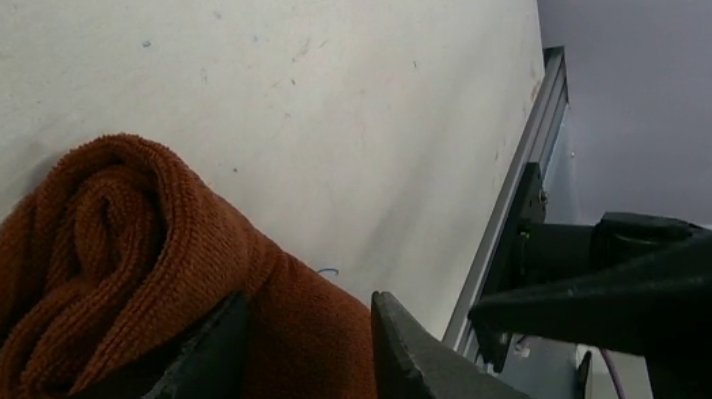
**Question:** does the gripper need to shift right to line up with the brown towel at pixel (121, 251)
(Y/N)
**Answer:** N

